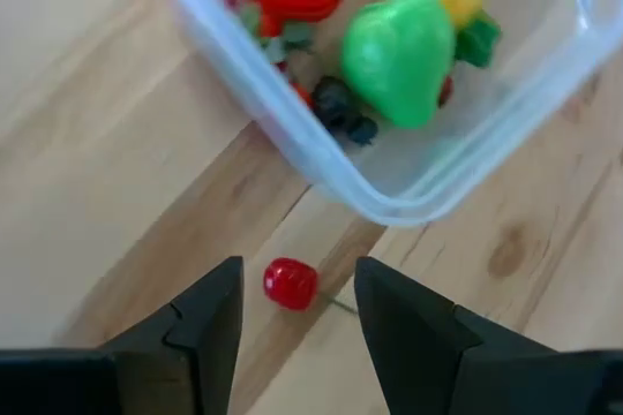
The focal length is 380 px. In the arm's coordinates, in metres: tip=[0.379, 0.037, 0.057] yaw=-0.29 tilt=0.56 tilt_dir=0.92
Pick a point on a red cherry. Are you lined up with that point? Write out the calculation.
Red cherry: pixel (291, 277)
Spot straight below the gripper: (269, 275)
Error right in the image ≈ 0.009 m
Error up in the image ≈ 0.000 m
Image right, in the arm's axes = (cos(yaw), sin(yaw)) = (cos(-0.29), sin(-0.29)) = (0.958, -0.286)
Image up, in the arm's axes = (-sin(yaw), cos(yaw)) = (0.286, 0.958)
Move = error right · image right + error up · image up = 0.009 · (0.958, -0.286) + 0.000 · (0.286, 0.958) = (0.009, -0.003) m
New position = tip + move = (0.379, 0.037) + (0.009, -0.003) = (0.388, 0.034) m
Distance to move = √(0.009² + (-0.003)²) = 0.009 m
Lined up (within 0.02 m)? 0.009 < 0.02, so yes
